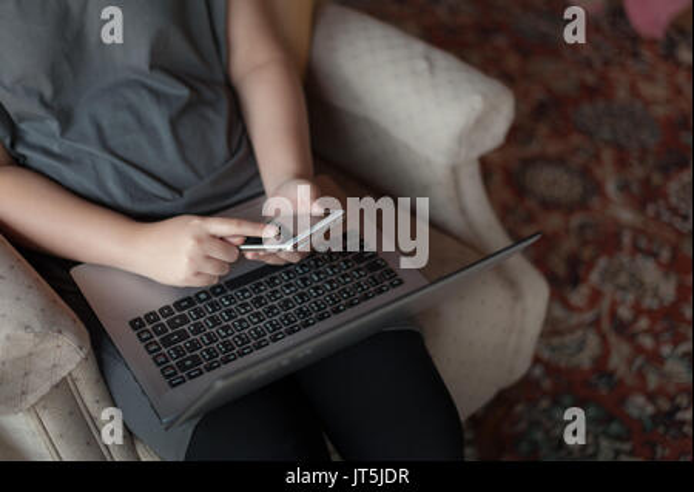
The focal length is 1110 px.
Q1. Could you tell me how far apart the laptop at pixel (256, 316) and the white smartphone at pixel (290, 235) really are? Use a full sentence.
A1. The white smartphone at pixel (290, 235) lies at a distance from the laptop at pixel (256, 316) of about 9.2 centimetres.

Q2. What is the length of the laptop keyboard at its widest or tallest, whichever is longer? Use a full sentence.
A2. The overall length of the laptop keyboard works out to 25.8 centimetres.

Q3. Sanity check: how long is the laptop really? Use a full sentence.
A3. The physical length of the laptop comes to roughly 42.9 centimetres.

